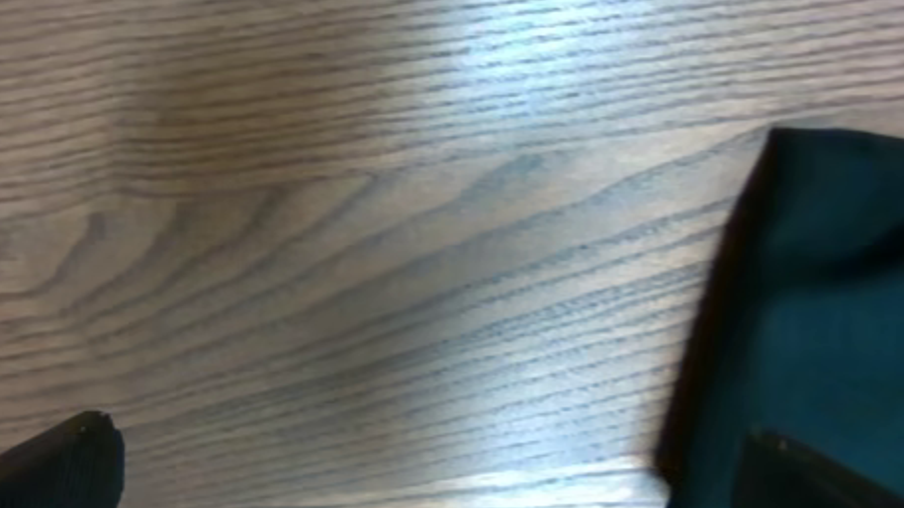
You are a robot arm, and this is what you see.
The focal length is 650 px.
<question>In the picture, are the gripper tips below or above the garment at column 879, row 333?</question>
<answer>below</answer>
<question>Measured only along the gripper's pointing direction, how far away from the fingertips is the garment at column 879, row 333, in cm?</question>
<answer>11.5</answer>
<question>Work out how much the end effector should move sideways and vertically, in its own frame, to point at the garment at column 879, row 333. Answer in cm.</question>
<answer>15.8 to the right / 6.2 down</answer>
